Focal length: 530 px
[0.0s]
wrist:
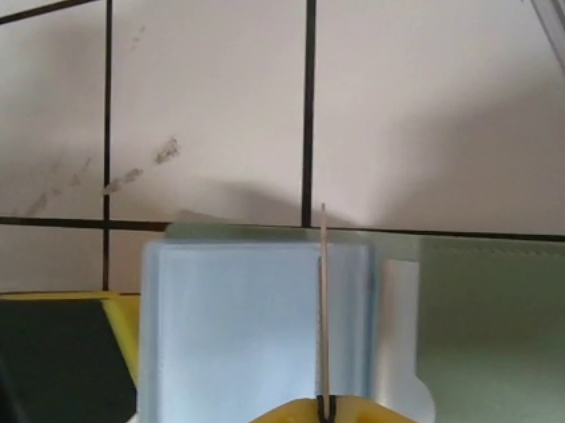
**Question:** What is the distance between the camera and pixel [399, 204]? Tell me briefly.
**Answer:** Measured from the camera, pixel [399, 204] is 6.5 inches away.

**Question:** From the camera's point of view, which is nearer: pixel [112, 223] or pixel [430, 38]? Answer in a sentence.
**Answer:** Checking pixel [112, 223] against pixel [430, 38], the one with less depth is pixel [430, 38].

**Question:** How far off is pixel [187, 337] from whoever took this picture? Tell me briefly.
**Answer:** The range from the camera to pixel [187, 337] is 6.2 inches.

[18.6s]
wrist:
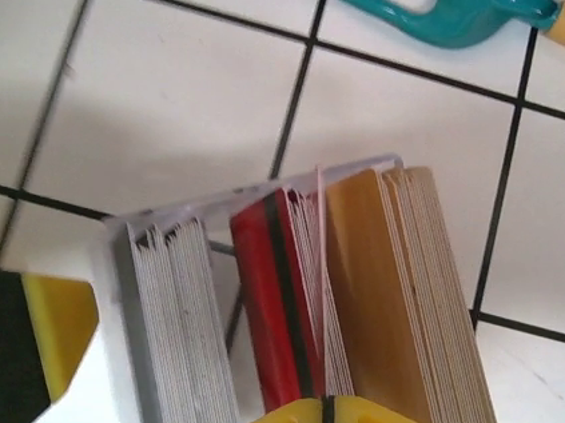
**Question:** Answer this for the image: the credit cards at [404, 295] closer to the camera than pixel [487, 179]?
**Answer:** yep

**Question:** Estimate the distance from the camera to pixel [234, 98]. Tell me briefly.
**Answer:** Pixel [234, 98] sits 9.2 inches from the camera.

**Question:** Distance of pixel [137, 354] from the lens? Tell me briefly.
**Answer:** Measured from the camera, pixel [137, 354] is 6.8 inches away.

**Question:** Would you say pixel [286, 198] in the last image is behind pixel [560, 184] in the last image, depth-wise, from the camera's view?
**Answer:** nope

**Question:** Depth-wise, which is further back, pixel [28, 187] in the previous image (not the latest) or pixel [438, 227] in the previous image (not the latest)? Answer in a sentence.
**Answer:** Between pixel [28, 187] in the previous image (not the latest) and pixel [438, 227] in the previous image (not the latest), the object deeper in the scene is pixel [28, 187] in the previous image (not the latest).

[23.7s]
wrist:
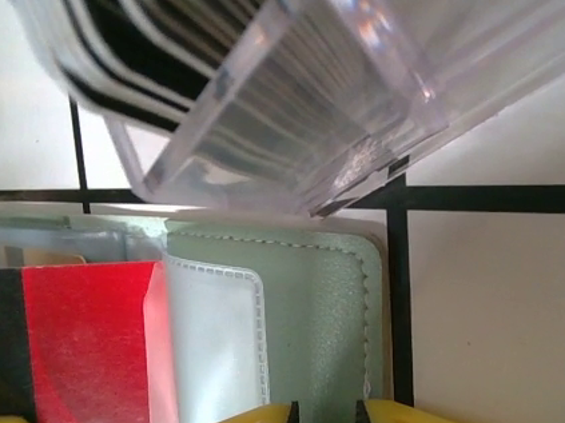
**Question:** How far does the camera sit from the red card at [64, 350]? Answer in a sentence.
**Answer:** The range from the camera to the red card at [64, 350] is 5.1 inches.

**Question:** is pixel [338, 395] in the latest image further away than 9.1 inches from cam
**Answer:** nope

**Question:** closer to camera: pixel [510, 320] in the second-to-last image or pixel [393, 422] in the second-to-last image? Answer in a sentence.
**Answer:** Checking pixel [510, 320] in the second-to-last image against pixel [393, 422] in the second-to-last image, the one with less depth is pixel [393, 422] in the second-to-last image.

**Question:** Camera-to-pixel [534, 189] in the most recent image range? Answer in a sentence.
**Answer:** Pixel [534, 189] in the most recent image sits 2.8 inches from the camera.

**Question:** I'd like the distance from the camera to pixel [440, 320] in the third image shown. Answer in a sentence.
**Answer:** The depth at pixel [440, 320] in the third image shown is 3.3 inches.

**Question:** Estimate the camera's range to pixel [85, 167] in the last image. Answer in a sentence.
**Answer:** The z-distance from the camera to pixel [85, 167] in the last image is 5.9 inches.

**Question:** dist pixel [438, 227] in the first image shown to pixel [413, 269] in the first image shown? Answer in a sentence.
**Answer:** The 3D distance between pixel [438, 227] in the first image shown and pixel [413, 269] in the first image shown comes to 0.6 inches.

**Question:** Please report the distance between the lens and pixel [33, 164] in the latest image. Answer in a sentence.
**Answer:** The distance between the lens and pixel [33, 164] in the latest image is 6.7 inches.

